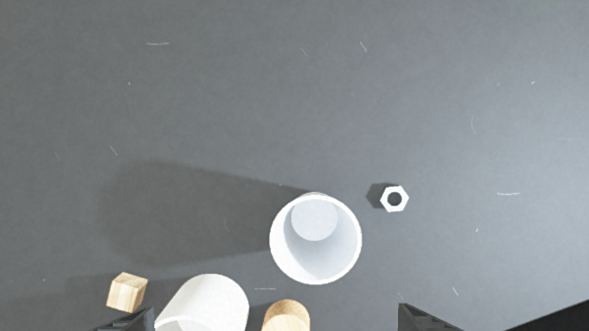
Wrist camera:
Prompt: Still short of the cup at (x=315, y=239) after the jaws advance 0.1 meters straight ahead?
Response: yep

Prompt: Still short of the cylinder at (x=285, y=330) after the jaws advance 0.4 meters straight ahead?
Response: nope

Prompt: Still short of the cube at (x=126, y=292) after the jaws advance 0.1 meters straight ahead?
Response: yep

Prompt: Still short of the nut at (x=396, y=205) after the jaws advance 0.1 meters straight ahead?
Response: yep

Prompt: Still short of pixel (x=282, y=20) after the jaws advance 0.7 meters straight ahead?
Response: nope

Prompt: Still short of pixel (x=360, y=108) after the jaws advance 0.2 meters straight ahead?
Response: yep

